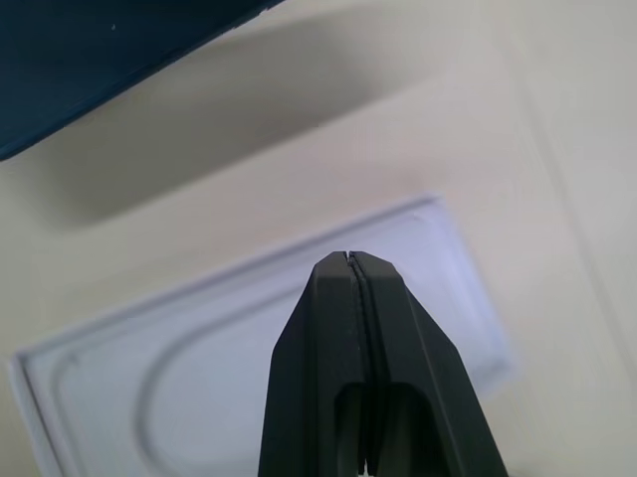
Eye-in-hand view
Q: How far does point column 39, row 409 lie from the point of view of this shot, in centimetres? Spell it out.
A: thirteen centimetres
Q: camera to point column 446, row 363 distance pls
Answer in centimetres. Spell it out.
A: six centimetres
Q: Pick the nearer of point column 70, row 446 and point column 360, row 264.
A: point column 360, row 264
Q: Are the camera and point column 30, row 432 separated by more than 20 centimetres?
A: no
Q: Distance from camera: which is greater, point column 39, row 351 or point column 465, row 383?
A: point column 39, row 351
